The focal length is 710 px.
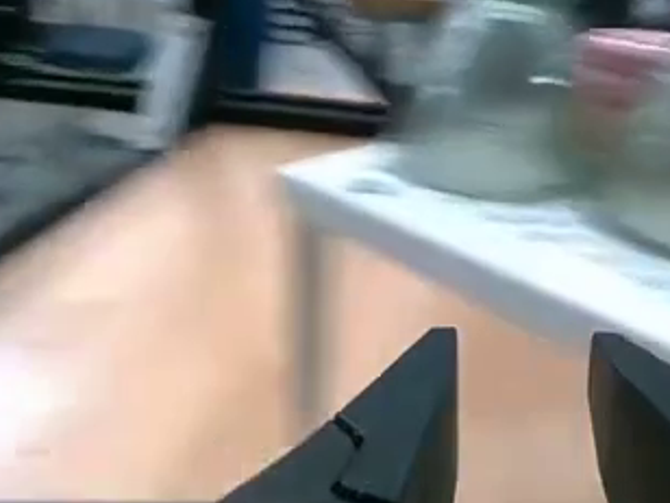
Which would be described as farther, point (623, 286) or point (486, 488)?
point (486, 488)

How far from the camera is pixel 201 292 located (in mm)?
462

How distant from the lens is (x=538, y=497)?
30.1 cm

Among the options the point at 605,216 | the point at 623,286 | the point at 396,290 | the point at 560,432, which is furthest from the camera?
the point at 396,290

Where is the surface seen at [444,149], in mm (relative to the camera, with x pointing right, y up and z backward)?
(31, 29, -196)

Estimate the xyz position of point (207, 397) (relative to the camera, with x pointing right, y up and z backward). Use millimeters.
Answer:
(-61, -73, -369)

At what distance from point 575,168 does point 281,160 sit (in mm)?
511

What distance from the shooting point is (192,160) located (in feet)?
2.24

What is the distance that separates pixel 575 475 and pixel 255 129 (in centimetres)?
55.1

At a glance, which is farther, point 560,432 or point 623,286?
point 560,432

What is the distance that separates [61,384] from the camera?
380 millimetres

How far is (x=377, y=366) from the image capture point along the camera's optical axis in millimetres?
390

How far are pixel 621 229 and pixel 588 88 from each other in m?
0.05

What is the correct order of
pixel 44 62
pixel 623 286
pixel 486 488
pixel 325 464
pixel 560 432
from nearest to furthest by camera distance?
pixel 325 464, pixel 623 286, pixel 486 488, pixel 560 432, pixel 44 62

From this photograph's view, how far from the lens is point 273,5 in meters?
0.78

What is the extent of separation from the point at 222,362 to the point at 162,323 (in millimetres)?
57

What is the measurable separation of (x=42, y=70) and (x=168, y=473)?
2.190ft

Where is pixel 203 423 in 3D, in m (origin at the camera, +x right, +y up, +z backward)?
(-0.060, -0.081, -0.351)

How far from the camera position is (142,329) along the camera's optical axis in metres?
0.42

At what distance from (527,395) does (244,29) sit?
1.815 ft

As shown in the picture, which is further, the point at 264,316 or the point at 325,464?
the point at 264,316

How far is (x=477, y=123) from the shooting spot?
0.630 ft

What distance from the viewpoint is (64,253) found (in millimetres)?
512
